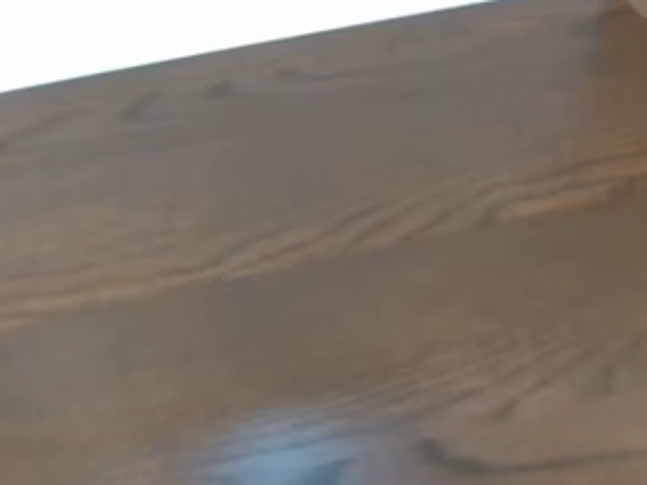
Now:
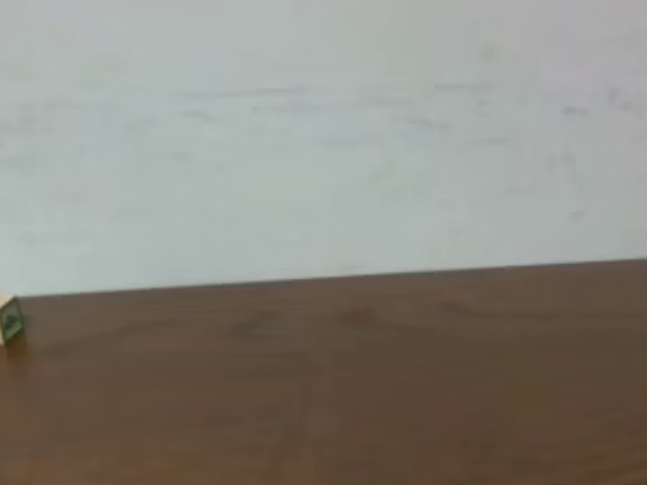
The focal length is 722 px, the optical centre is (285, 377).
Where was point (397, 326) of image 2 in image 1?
[248, 96]
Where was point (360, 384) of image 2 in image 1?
[221, 148]
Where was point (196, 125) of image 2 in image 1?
out of view
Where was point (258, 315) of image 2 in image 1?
[143, 98]
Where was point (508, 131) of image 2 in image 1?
out of view
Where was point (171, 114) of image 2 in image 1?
out of view
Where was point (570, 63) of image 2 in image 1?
out of view
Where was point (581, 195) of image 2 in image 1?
out of view
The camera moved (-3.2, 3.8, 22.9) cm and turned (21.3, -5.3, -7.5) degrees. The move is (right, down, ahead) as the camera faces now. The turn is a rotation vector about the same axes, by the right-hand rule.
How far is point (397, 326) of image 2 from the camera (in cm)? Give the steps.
Match in image 1: (248, 96)
Lens distortion: small
Corrected for the turn = (248, 96) rotated by (-21.3, 5.3, 7.5) degrees = (333, 379)
Shift in x = 333 − 397 = -64 px
Pixels from centre = 333 − 285 = 48 px
Depth = (focal length × move right − pixels from centre × move ahead) ÷ shift = (722 × (-3.2) − 48 × 22.9) ÷ (-64) = (-2310.4 − 1099.2) ÷ (-64) = -3409.6 ÷ (-64) = 53.3 cm
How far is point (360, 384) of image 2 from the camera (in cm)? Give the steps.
Match in image 1: (221, 148)
Lens distortion: small
Corrected for the turn = (221, 148) rotated by (-21.3, 5.3, 7.5) degrees = (302, 422)
Shift in x = 302 − 360 = -58 px
Pixels from centre = 302 − 285 = 17 px
Depth = (focal length × move right − pixels from centre × move ahead) ÷ shift = (722 × (-3.2) − 17 × 22.9) ÷ (-58) = (-2310.4 − 389.3) ÷ (-58) = -2699.7 ÷ (-58) = 46.5 cm
